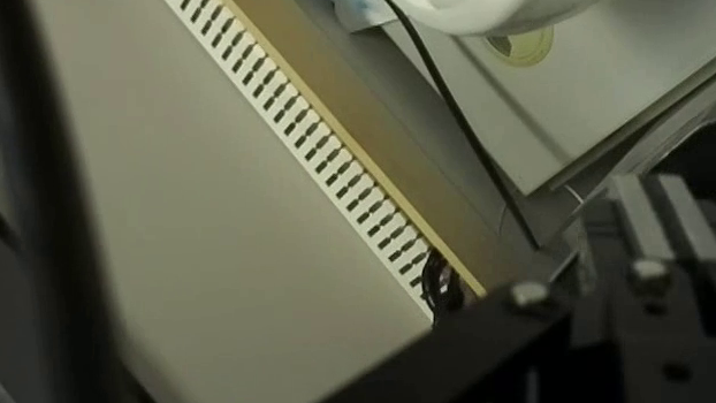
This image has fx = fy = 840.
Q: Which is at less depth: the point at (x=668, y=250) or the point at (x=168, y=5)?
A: the point at (x=668, y=250)
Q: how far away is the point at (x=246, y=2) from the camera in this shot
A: 63.9 centimetres
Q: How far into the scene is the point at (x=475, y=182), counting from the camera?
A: 71.5 centimetres
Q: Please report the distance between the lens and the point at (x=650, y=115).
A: 62.4 centimetres
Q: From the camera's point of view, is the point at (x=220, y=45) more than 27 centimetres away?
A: yes
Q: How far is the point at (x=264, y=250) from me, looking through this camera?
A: 63.3 centimetres
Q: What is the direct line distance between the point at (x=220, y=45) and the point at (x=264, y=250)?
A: 16.0 centimetres
